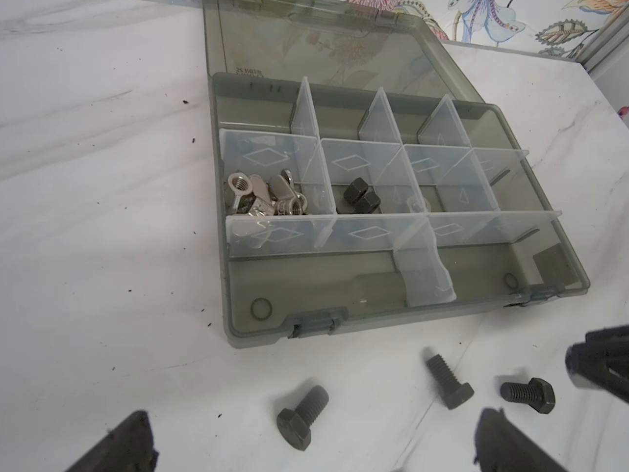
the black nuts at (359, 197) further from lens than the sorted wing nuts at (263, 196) Yes
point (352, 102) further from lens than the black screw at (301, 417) Yes
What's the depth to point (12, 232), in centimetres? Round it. About 22 cm
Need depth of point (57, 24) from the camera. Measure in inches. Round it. About 12 in
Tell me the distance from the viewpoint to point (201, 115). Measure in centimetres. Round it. About 30 cm
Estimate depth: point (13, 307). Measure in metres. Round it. About 0.20 m
